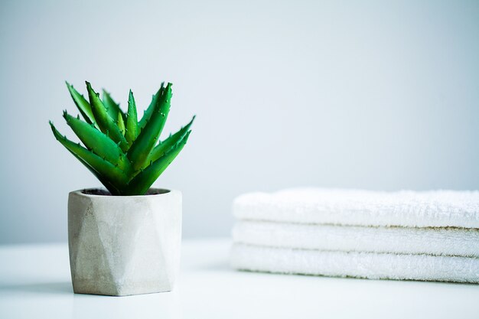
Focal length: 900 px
### How far is the spot at pixel (x=477, y=214) to the pot rim at (x=109, y=196)? Reply in plain English.
approx 28.4 centimetres

### How far is the concrete planter at (x=124, y=242) to the green leaf at (x=151, y=131)? Reply in plain English.
approx 8.3 centimetres

### How far is the aloe-like plant at (x=123, y=140) to the potted plant at (x=128, y=204)? Reply in plain English.
approx 5.1 centimetres

### How far is the spot at pixel (x=457, y=270) to the spot at pixel (x=473, y=268)? Reply in plain English.
approx 1.2 centimetres

### Distance of the potted plant at (x=128, y=204) from the lens? Reply in plain English.
That's 64.9 centimetres.

### How far away from the viewer does the green leaf at (x=151, y=131) sit? Reply in plain English.
About 65.6 centimetres from the camera.

### What's the z-distance of the aloe-like plant at (x=123, y=140) from the camera? Reply in plain English.
It's roughly 66.8 centimetres from the lens.

### What is the distance between the camera and the concrete planter at (x=124, y=242)? Reply in plain English.
Approximately 64.8 centimetres.

